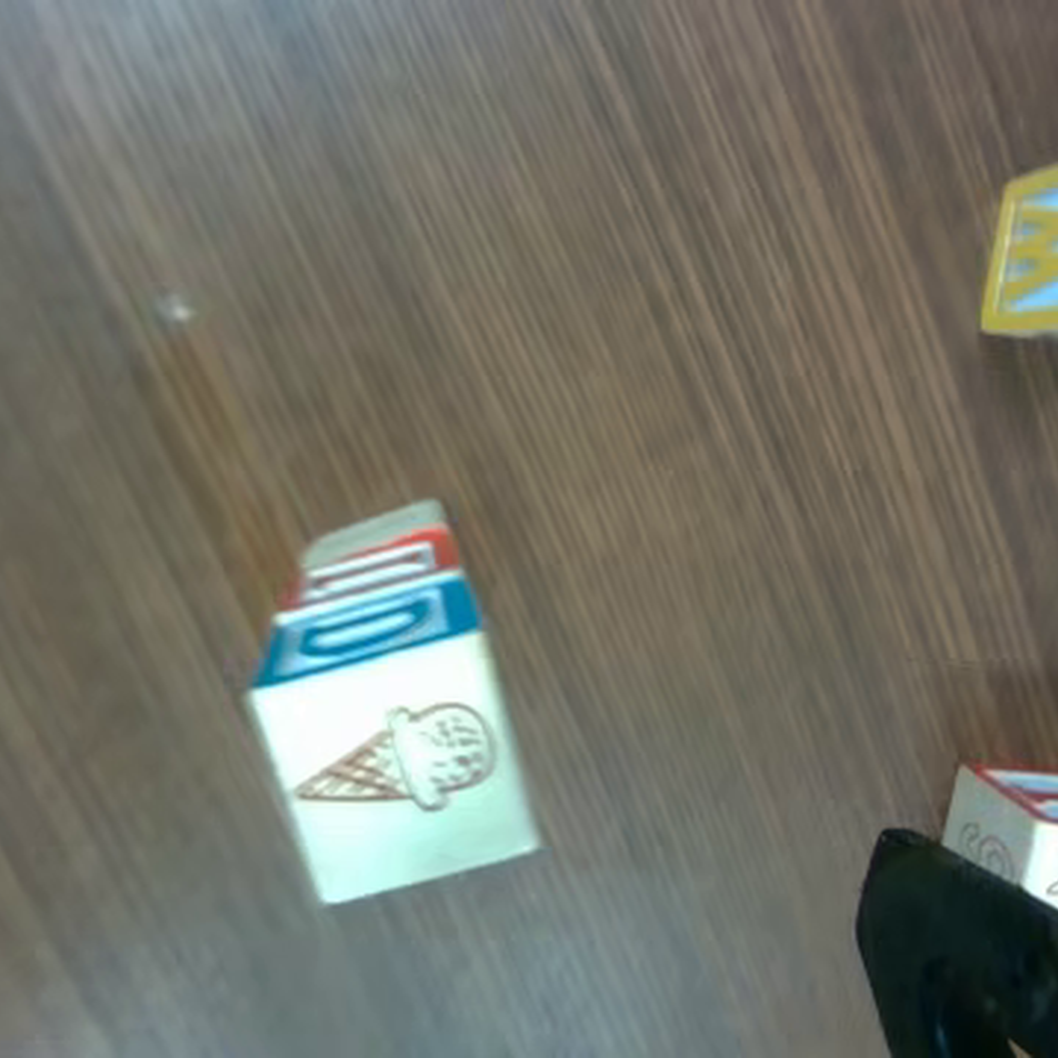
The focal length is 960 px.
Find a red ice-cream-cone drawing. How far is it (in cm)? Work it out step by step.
Pixel: (427, 759)
Edge pixels: (395, 709), (395, 797)
Size in pixels = 797 - 709 = 88 px
Actual size ≈ 1.1 cm
Distance = focal length × actual size / size in pixels = 960 × 1.1 / 88 = 12.0 cm
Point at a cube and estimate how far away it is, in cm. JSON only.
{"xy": [1041, 824], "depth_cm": 18.7}
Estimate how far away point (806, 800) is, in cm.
21.6
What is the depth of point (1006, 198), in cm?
19.0
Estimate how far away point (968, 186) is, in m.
0.191
